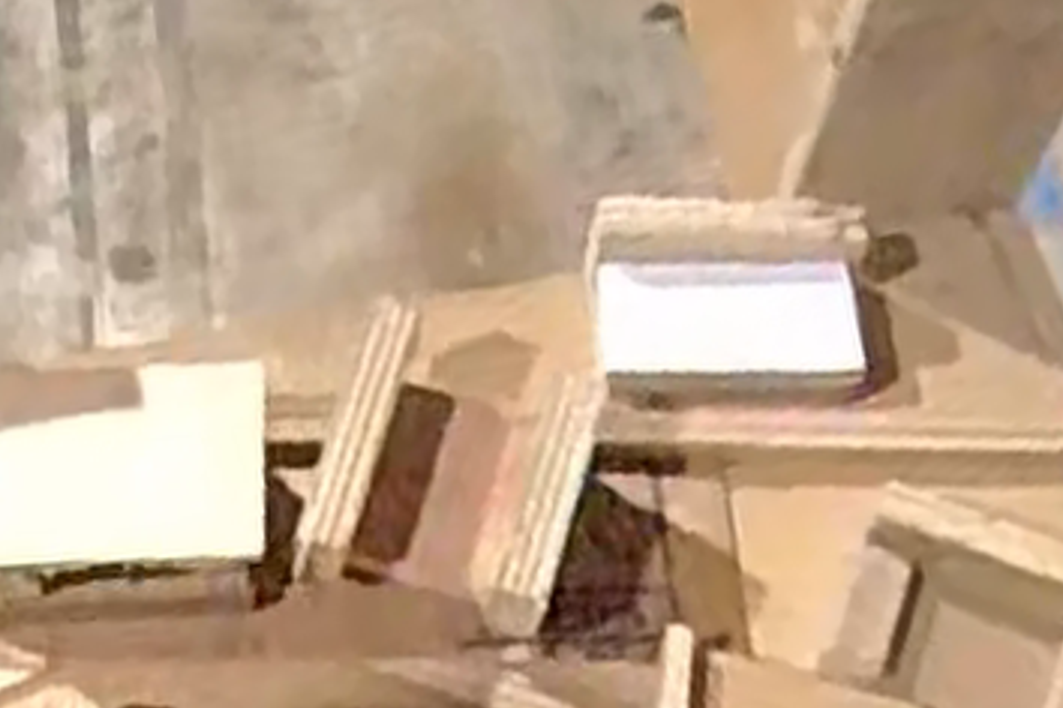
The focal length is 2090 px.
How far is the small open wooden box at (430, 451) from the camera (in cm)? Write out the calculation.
Endpoints: (560, 344), (486, 629)
Actual span ≈ 10.1 cm
Apparent span = sqrt((560 - 486)^2 + (629 - 344)^2) = 294 px
Distance = focal length * actual span / apparent span = 2090 * 10.1 / 294 = 71.8 cm
